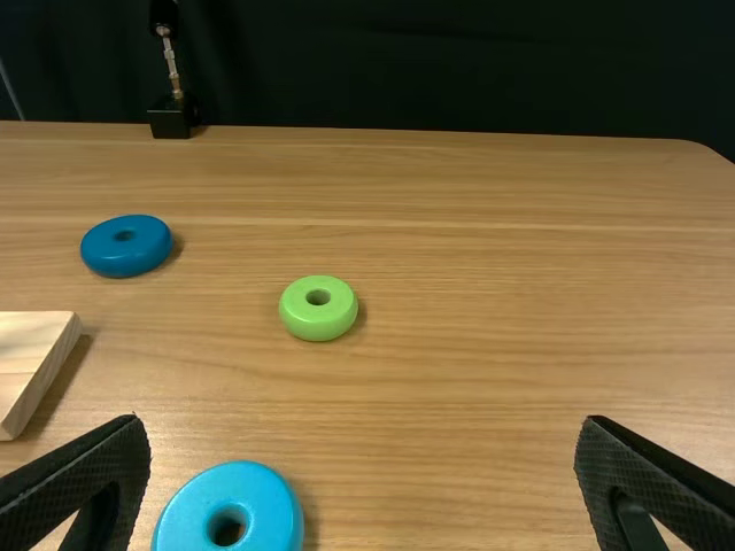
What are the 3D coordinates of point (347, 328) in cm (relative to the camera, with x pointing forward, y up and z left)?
(29.6, -3.4, 0.8)

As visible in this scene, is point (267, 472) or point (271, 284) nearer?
point (267, 472)

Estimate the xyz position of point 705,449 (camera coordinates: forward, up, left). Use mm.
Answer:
(243, -95, -190)

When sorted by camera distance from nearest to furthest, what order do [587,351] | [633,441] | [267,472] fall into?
[633,441] < [267,472] < [587,351]

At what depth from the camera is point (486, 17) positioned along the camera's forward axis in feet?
1.982

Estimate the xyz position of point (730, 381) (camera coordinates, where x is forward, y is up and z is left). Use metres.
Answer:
(0.279, -0.066, -0.235)

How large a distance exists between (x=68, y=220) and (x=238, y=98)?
36.8 centimetres

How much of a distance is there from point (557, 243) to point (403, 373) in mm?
206

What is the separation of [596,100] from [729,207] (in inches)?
11.36

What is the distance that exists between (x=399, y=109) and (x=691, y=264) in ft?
1.493

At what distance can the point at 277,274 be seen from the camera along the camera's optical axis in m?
0.349

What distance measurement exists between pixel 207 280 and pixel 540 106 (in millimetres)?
576

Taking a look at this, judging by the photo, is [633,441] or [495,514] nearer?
[633,441]

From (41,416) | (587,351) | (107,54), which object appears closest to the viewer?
(41,416)

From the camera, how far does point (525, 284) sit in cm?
35.0

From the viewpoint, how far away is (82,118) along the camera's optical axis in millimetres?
684

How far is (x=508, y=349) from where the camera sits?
0.296m

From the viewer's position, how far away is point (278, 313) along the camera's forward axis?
1.041 feet

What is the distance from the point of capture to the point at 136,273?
342mm

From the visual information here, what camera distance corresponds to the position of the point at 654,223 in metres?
0.424

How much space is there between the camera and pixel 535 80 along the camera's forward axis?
0.651 m

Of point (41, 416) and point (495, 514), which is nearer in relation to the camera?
point (495, 514)

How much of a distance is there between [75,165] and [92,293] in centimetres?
23.8
